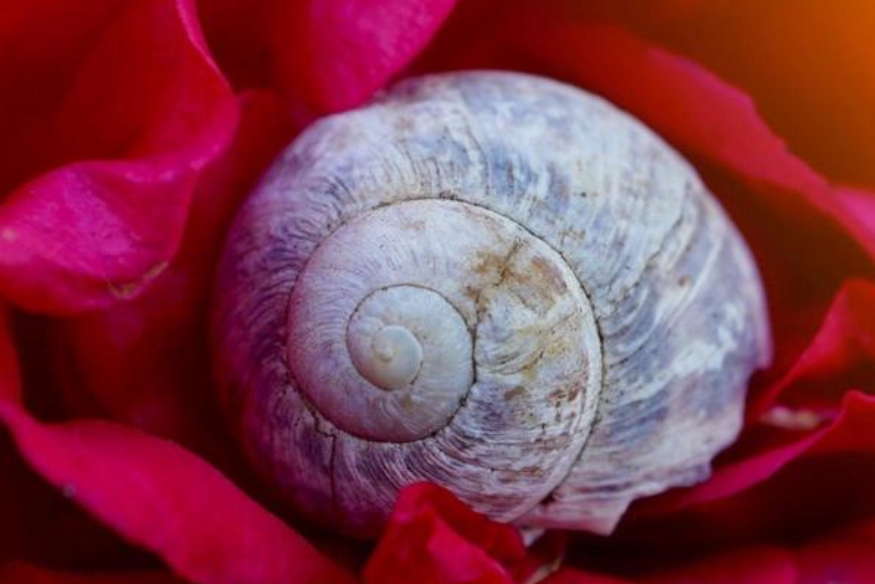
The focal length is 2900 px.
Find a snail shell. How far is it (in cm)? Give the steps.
Position in the image: (486, 308)
Opposite edges: (218, 303), (766, 312)
Apparent span = √((766 - 218)² + (312 - 303)²) = 548 px
True span ≈ 3.1 cm
Distance = focal length × true span / apparent span = 2900 × 3.1 / 548 = 16.4 cm
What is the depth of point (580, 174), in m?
0.165
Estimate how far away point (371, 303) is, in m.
0.159
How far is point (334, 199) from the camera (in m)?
0.164
